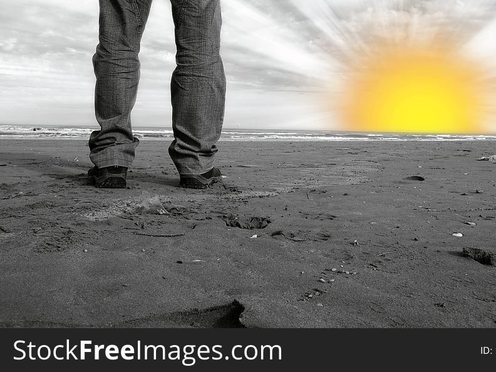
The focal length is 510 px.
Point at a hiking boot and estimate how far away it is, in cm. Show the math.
Pixel: (108, 176)
Edges: (88, 176), (126, 177)
Apparent size = sqrt((126 - 88)^2 + (177 - 176)^2) = 38 px
Actual size: about 13.0 cm
Distance = focal length * actual size / apparent size = 510 * 13.0 / 38 = 174.5 cm
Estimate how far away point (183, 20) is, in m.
1.818
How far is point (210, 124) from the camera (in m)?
1.902
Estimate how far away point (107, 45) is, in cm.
177.8
